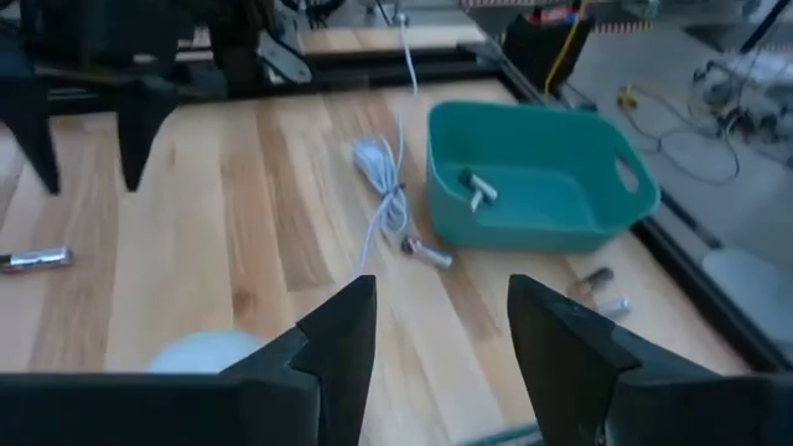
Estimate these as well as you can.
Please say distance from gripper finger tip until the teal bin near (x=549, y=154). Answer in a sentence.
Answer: The teal bin near (x=549, y=154) lies roughly 15.4 inches from the fingertips.
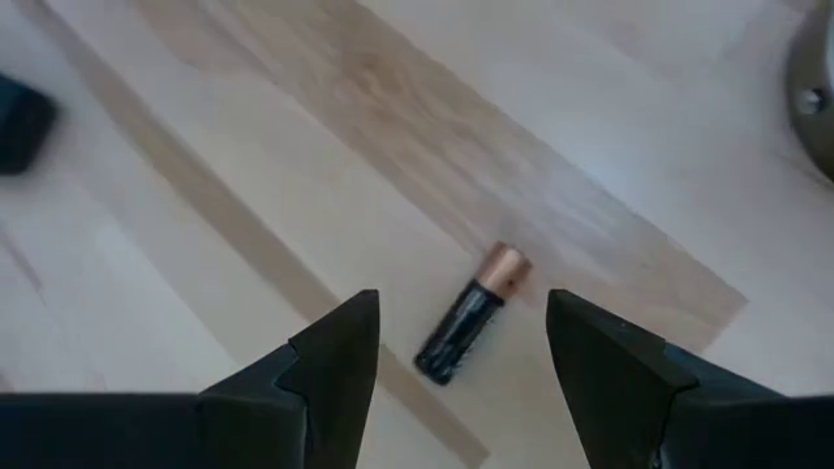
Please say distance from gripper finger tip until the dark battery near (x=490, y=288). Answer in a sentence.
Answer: The dark battery near (x=490, y=288) lies roughly 1.2 inches from the fingertips.
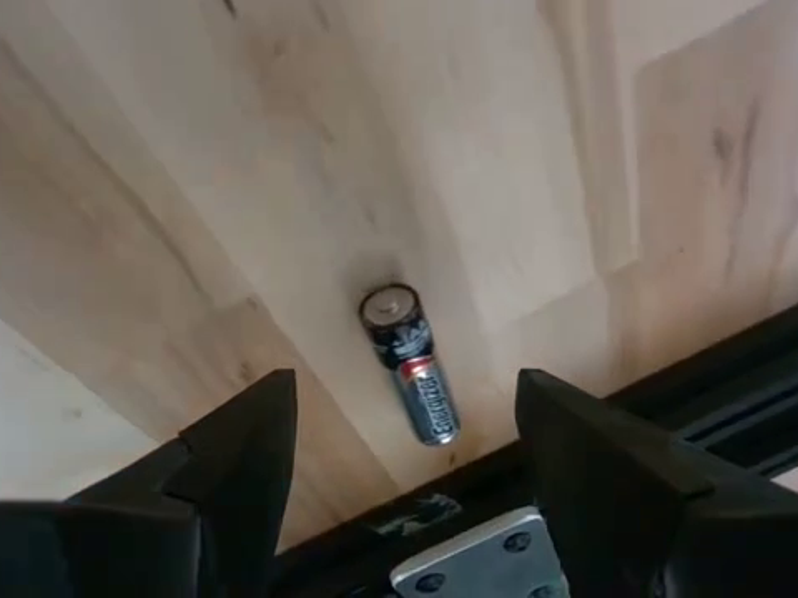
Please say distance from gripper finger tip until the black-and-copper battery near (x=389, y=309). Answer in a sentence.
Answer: The black-and-copper battery near (x=389, y=309) lies roughly 0.7 inches from the fingertips.
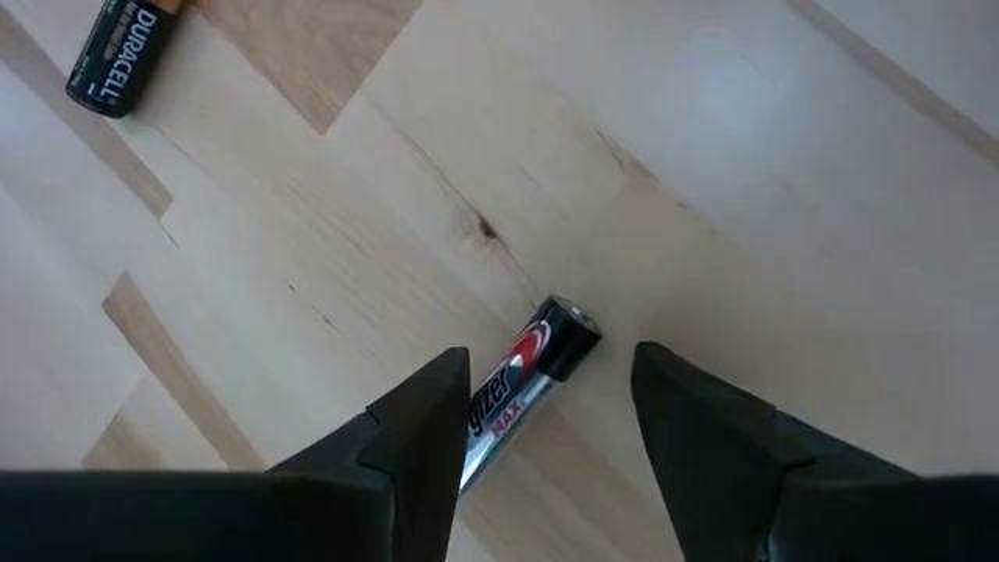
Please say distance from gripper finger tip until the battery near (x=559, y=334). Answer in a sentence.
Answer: The battery near (x=559, y=334) lies roughly 0.8 inches from the fingertips.
